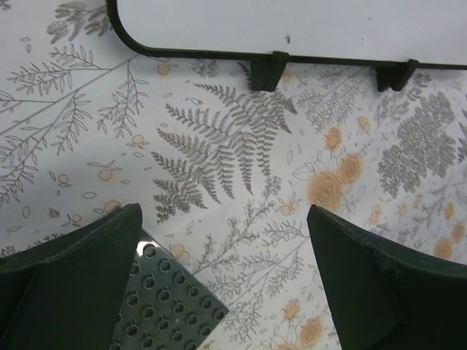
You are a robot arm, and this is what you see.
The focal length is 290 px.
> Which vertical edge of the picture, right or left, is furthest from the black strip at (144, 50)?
right
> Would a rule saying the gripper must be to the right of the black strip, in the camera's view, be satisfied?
yes
